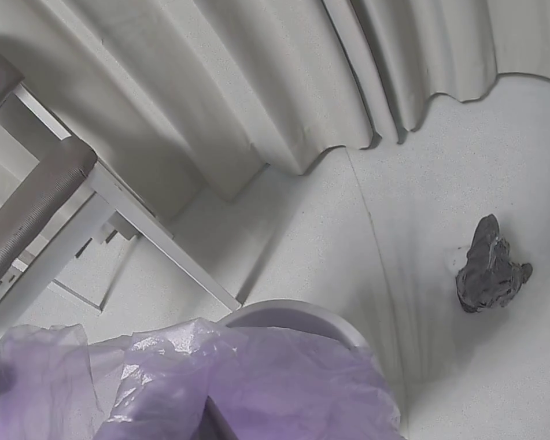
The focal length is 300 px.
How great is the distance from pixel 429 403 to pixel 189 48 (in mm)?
785

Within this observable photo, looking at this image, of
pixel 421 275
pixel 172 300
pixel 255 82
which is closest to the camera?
pixel 421 275

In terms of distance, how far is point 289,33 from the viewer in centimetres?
55.9

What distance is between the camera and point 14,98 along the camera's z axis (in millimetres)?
555

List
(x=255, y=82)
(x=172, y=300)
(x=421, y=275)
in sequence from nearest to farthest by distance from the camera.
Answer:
(x=421, y=275)
(x=255, y=82)
(x=172, y=300)

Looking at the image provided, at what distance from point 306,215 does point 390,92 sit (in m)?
0.323

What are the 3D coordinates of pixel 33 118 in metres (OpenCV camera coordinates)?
(-0.634, -0.299, 0.618)

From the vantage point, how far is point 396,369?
0.439 meters

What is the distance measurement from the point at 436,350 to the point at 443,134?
0.475 meters

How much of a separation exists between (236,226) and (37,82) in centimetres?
61.2

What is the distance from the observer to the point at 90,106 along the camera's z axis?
622 millimetres

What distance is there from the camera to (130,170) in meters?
0.751

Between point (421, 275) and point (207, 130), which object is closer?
point (421, 275)

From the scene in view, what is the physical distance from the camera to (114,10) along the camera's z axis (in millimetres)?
472

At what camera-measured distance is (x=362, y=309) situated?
0.522 metres

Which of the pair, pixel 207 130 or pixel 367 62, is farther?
pixel 207 130

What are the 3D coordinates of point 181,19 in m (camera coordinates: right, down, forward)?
(-0.160, -0.407, 0.524)

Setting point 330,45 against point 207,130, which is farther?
point 207,130

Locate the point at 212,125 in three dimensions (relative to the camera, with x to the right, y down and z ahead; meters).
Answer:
(-0.145, -0.235, 0.717)

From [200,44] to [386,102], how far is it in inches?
15.59

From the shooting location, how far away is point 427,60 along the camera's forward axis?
2.110 feet

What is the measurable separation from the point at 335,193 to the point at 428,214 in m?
0.211

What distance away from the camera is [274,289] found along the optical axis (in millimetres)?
617
